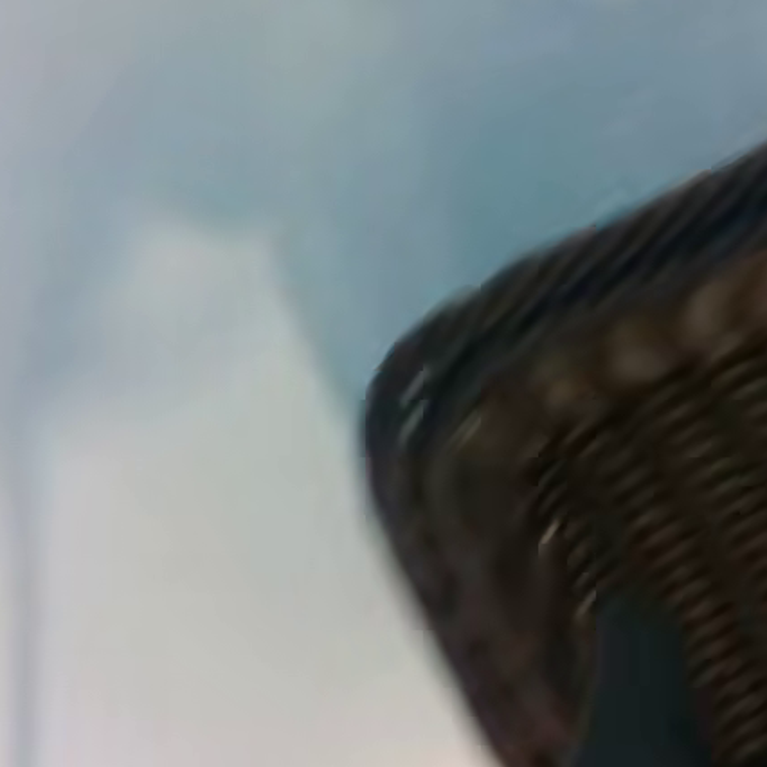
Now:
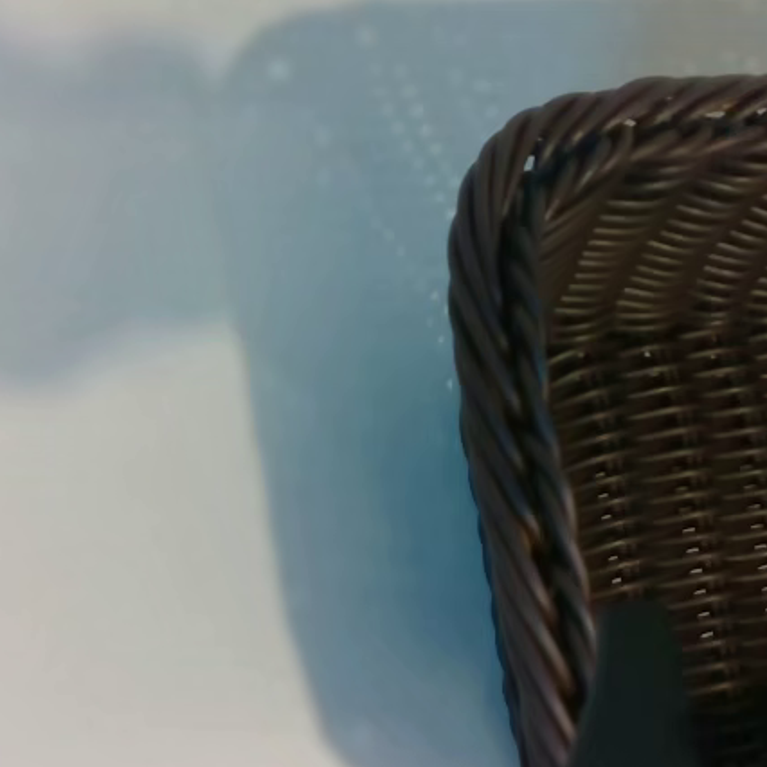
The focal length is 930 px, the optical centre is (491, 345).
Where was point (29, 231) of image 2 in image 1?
out of view
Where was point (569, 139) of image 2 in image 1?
moved
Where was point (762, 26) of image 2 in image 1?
out of view
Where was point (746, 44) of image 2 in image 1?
out of view
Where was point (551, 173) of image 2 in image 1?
moved
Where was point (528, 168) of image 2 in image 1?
moved
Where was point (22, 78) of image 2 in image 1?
out of view
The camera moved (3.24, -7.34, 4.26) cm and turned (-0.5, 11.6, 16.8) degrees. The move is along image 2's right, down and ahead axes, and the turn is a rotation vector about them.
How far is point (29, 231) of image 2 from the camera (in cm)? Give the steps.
Same point in image 1: out of view, so can't triangulate
Depth by eye ≈ 11.7 cm
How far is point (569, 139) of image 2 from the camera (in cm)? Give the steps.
Same point in image 1: it moved, so can't triangulate
Depth by eye ≈ 9.8 cm
